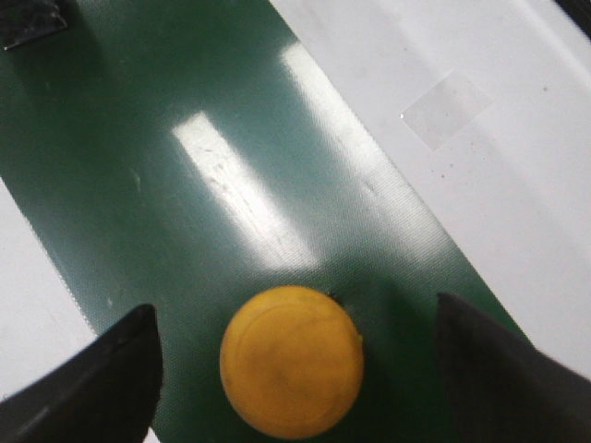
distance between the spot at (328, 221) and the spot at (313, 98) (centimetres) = 5.7
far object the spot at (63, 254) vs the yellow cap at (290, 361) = spot at (63, 254)
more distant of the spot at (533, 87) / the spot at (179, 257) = spot at (533, 87)
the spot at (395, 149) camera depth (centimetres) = 27.7
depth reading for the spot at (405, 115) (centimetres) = 28.0
